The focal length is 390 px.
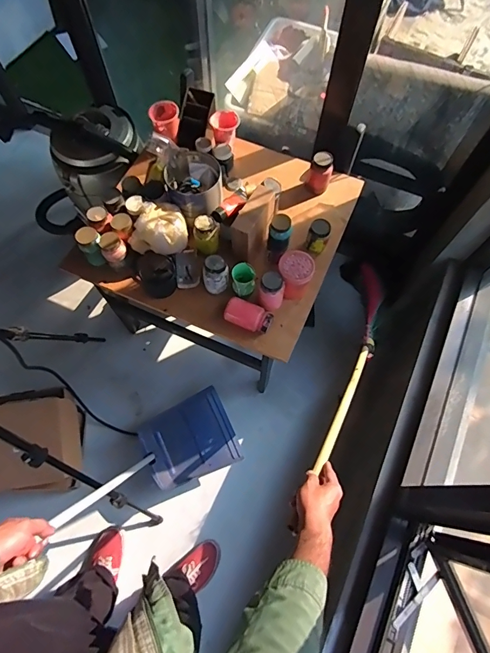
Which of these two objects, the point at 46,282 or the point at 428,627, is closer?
the point at 428,627

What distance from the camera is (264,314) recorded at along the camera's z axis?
98.0 cm

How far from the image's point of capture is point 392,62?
3.989 feet

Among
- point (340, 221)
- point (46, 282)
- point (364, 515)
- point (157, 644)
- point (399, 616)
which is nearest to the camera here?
point (157, 644)

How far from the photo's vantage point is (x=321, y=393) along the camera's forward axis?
4.761 feet

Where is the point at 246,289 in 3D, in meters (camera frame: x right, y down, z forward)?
(0.005, -0.096, 1.024)

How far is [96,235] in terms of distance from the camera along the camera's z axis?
102.8cm

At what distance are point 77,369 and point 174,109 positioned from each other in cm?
101.5

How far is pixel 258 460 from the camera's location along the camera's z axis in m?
1.419

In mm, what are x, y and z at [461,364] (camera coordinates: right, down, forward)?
(583, 102, 1060)

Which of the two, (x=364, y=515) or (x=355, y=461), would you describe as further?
(x=355, y=461)

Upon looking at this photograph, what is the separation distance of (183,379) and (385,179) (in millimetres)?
1170

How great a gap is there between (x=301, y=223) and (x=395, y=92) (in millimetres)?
552

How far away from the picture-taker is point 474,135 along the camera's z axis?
1284mm

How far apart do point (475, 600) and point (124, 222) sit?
5.372ft

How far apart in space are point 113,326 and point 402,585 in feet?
4.342

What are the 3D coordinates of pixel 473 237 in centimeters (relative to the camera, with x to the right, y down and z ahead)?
(66.1, -25.7, 113.9)

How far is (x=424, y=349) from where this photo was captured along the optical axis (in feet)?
3.771

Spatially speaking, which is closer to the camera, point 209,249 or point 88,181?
point 209,249

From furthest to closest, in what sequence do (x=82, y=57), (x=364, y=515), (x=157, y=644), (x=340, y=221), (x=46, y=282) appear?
(x=82, y=57)
(x=46, y=282)
(x=340, y=221)
(x=364, y=515)
(x=157, y=644)

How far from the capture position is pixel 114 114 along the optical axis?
1.327 metres

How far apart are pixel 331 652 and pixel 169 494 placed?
69.0 centimetres

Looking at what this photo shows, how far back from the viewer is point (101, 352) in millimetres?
1597
